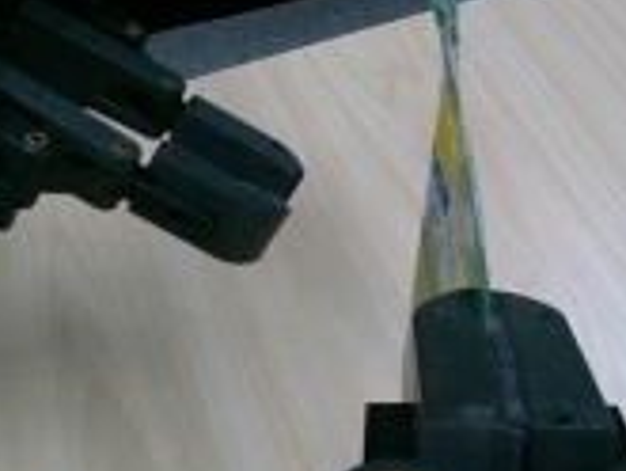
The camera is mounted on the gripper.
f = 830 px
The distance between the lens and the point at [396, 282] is thirty-five centimetres.
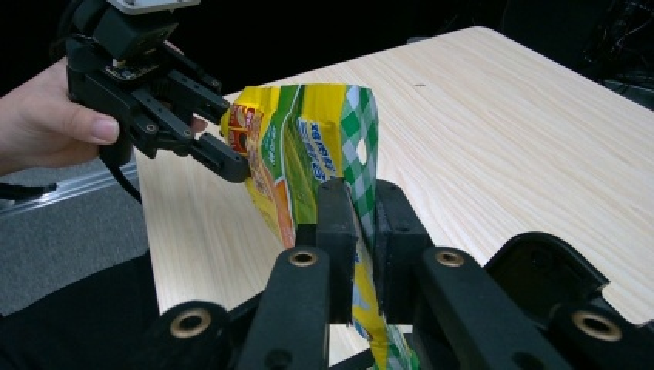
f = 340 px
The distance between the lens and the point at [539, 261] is twelve centimetres.
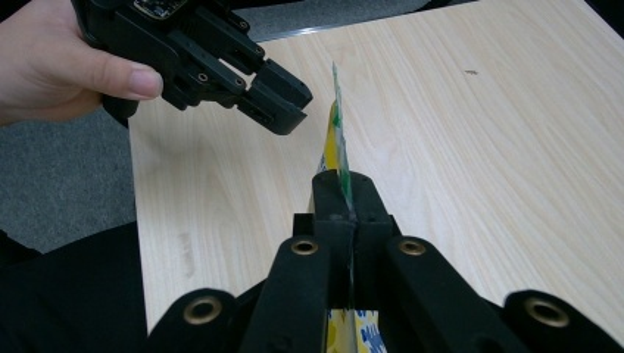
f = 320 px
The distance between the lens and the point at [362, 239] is eight centimetres.
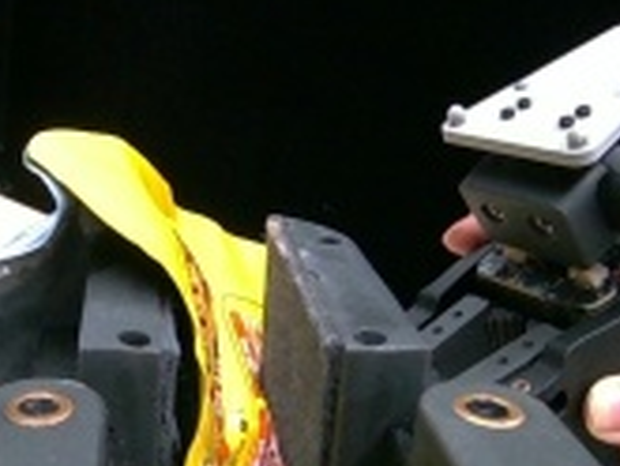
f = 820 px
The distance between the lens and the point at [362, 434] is eight centimetres.
